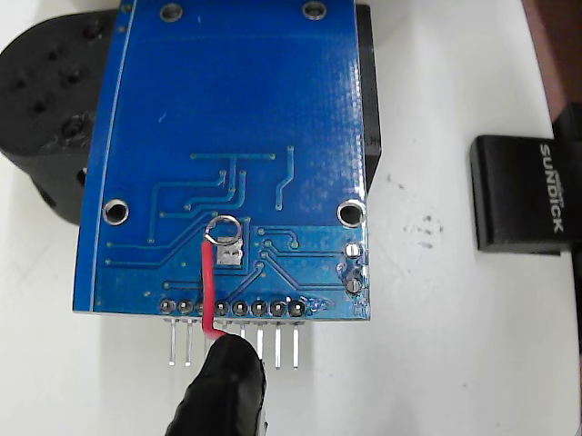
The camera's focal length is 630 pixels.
> quick q: the spot at pixel (85, 343) under 10 centimetres from the cam? Return a boolean.
False
> Taking depth into account, what's the distance between the spot at pixel (44, 366) and the spot at pixel (105, 31)? (Unit: centimetres)
13.8 centimetres
> Work out how far the spot at pixel (424, 173) is from the camera's viewpoint. (Unit: centimetres)
26.9 centimetres
